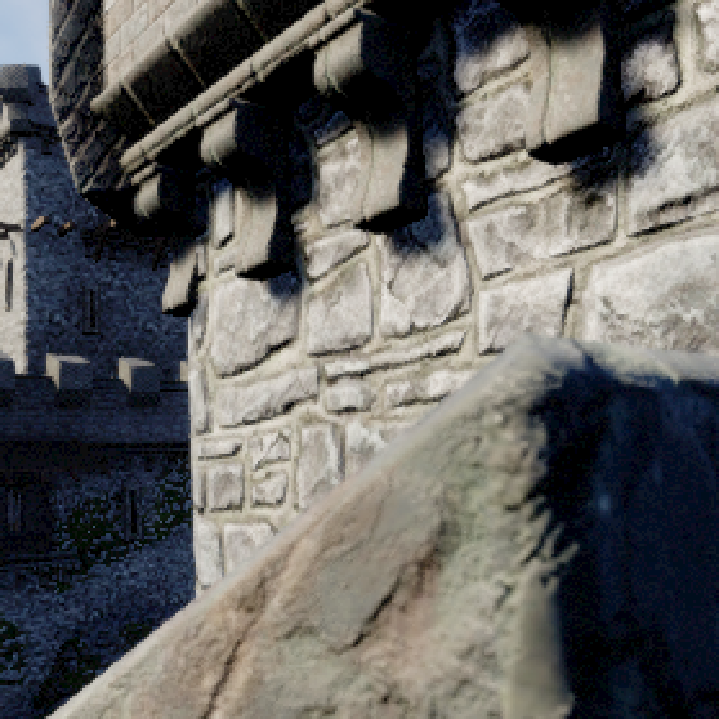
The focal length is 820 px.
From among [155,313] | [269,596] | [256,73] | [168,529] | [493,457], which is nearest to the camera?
[493,457]

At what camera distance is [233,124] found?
4.23 metres

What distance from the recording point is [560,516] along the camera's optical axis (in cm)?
44

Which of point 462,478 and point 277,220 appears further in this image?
point 277,220

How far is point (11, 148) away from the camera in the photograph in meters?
43.7

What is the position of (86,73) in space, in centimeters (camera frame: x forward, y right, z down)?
(541, -167, -177)

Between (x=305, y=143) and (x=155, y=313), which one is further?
(x=155, y=313)

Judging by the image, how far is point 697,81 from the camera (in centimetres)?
259

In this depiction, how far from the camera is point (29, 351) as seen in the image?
135 feet

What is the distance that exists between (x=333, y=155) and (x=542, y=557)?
12.6 feet

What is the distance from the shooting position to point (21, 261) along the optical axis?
41827 mm

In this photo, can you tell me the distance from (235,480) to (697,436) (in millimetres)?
4294

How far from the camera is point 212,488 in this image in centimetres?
486

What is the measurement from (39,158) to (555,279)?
44.0m

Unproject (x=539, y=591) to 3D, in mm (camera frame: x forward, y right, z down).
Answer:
(432, 98, 125)

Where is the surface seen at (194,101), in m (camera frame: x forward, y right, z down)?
(4.61, -0.86, -1.38)

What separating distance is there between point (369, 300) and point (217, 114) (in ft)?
4.32

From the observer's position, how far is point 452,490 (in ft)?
1.52

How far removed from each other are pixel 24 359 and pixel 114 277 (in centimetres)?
624

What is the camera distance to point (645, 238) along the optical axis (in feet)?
8.87

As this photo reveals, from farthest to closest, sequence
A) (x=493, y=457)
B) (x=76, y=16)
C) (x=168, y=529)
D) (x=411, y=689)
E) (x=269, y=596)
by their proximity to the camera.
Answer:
(x=168, y=529) > (x=76, y=16) > (x=269, y=596) > (x=411, y=689) > (x=493, y=457)

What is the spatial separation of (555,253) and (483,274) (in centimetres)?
36

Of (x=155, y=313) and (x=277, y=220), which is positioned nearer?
(x=277, y=220)
